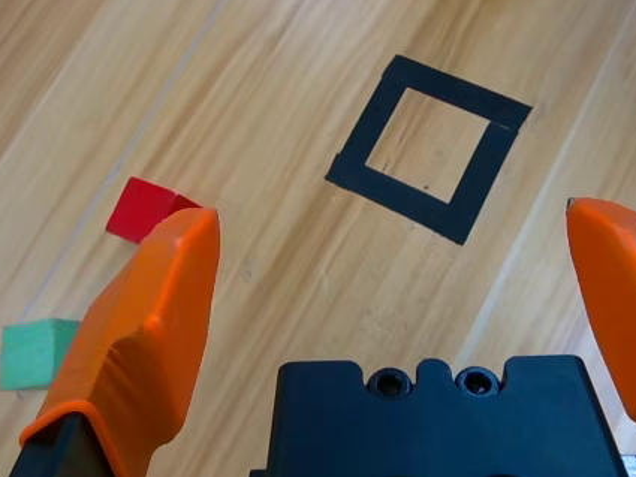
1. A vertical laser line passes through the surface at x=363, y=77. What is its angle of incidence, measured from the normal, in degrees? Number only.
0
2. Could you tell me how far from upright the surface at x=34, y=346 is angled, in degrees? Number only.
88
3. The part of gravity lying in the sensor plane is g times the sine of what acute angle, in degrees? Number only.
22
